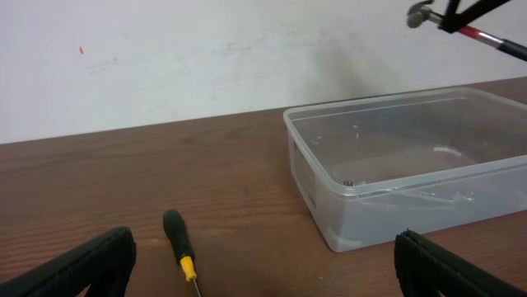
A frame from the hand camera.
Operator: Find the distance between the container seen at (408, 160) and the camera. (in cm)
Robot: 42.1 cm
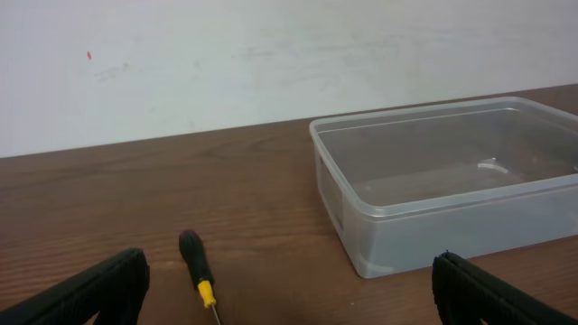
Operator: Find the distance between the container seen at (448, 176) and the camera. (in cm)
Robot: 41.9 cm
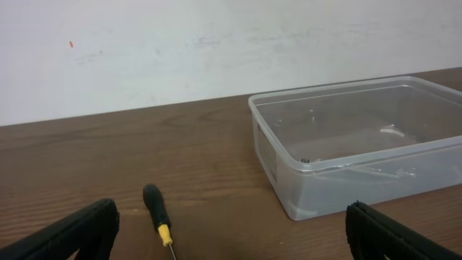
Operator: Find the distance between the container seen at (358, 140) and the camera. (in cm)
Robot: 42.1 cm
